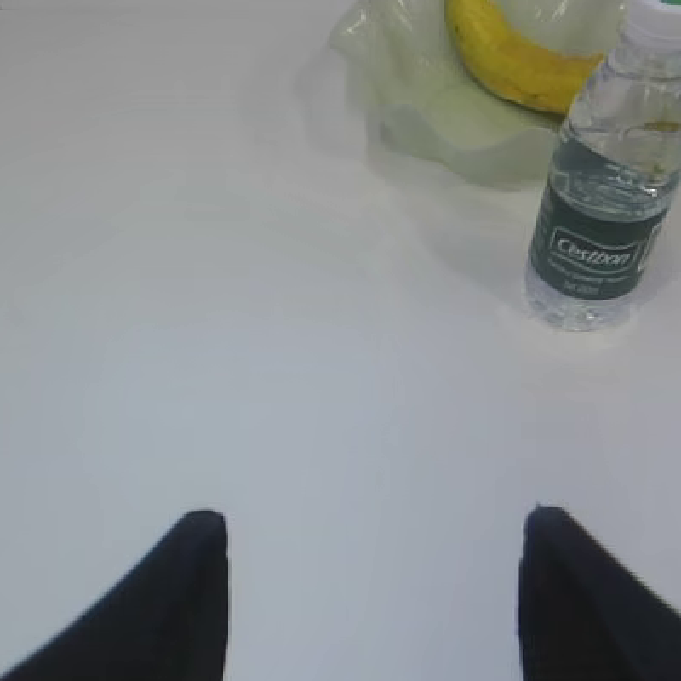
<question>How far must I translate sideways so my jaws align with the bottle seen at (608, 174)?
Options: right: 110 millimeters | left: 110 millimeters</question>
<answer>right: 110 millimeters</answer>
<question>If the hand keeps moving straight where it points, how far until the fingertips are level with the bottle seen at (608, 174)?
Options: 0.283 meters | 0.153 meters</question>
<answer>0.283 meters</answer>
